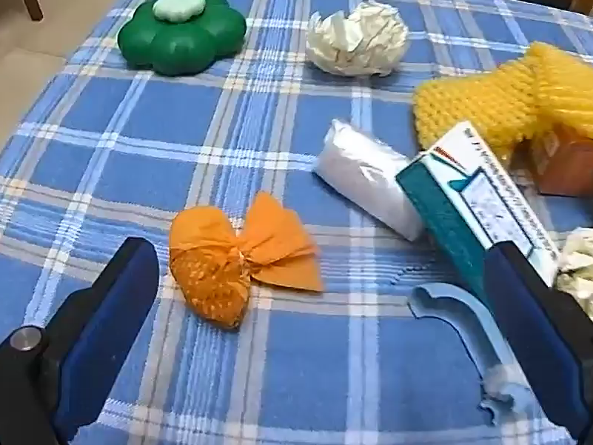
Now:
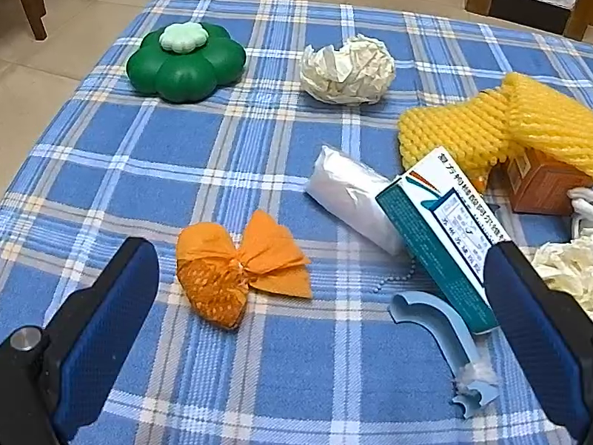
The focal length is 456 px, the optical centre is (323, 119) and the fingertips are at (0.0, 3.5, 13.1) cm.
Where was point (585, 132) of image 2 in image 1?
out of view
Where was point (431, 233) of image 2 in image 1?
[458, 217]
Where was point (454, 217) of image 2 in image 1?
[483, 199]
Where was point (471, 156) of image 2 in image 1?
[496, 132]
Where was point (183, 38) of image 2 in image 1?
[180, 6]
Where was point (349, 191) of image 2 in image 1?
[363, 170]
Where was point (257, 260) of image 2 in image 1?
[261, 249]
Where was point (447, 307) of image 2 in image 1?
[474, 301]
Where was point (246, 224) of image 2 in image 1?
[248, 208]
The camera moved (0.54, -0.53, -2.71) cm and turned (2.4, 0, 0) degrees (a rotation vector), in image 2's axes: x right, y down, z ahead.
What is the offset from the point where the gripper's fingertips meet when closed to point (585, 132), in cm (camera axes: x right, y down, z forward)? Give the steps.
In image 1: out of view, so can't triangulate
Estimated depth ≈ 24.4 cm
Right of the camera ≈ 16.0 cm
Down from the camera ≈ 0.8 cm
From the fingertips = (right, down, depth) − fingertips = (16.0, 0.8, 24.4) − (0.0, 3.5, 13.1) = (16.0, -2.7, 11.3) cm
Between the fingers? no
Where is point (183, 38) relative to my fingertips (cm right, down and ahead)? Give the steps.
In image 1: (180, 6)
Lens distortion: too large to triangulate
Estimated depth ≈ 33.9 cm
Right of the camera ≈ -10.8 cm
Down from the camera ≈ -6.4 cm
From the fingertips = (right, down, depth) − fingertips = (-10.8, -6.4, 33.9) − (0.0, 3.5, 13.1) = (-10.8, -9.9, 20.8) cm
Between the fingers? no
